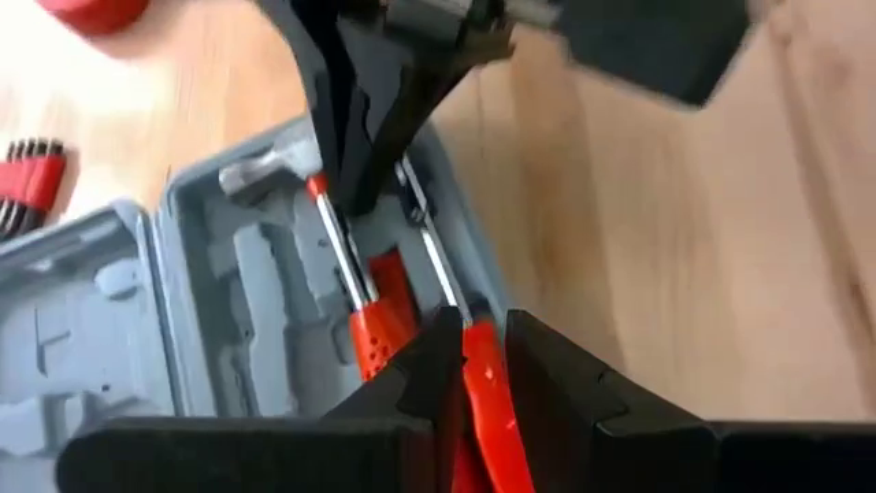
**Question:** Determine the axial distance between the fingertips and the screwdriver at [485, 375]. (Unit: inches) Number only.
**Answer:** 1.1

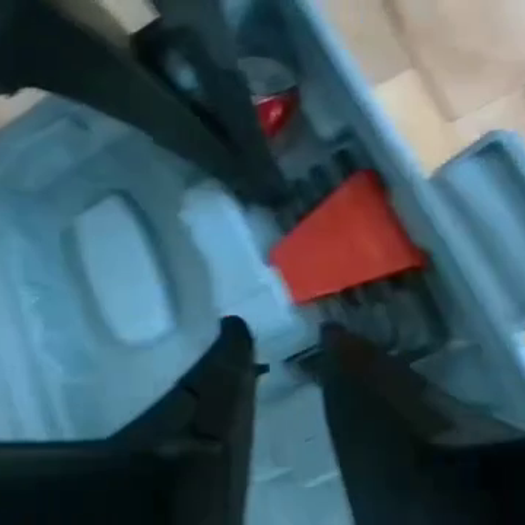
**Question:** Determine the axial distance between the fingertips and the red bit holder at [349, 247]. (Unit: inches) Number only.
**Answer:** 1.2

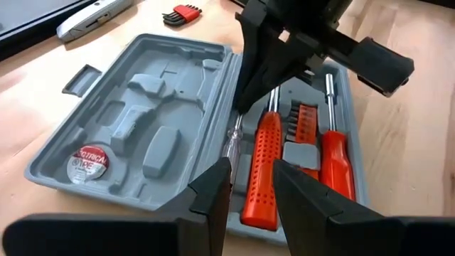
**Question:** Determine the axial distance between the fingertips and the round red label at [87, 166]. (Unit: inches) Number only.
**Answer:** 2.9

